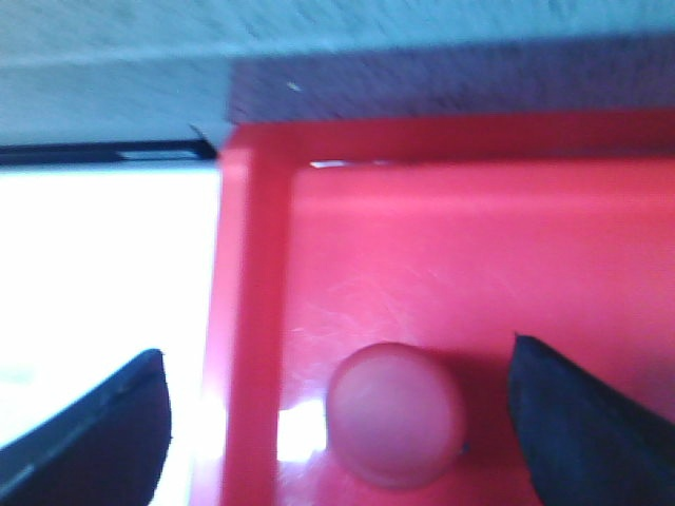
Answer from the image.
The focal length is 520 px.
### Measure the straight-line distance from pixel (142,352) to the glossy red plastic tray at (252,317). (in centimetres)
Going straight from pixel (142,352) to the glossy red plastic tray at (252,317) covers 10.0 centimetres.

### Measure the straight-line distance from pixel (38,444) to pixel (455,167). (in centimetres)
Going straight from pixel (38,444) to pixel (455,167) covers 19.1 centimetres.

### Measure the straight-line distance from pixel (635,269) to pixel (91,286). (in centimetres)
Going straight from pixel (635,269) to pixel (91,286) covers 24.1 centimetres.

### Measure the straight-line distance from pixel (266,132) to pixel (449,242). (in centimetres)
Going straight from pixel (266,132) to pixel (449,242) covers 9.1 centimetres.

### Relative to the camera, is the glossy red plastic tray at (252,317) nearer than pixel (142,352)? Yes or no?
No.

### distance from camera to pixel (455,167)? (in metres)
Pixel (455,167) lies at roughly 0.230 metres from the camera.

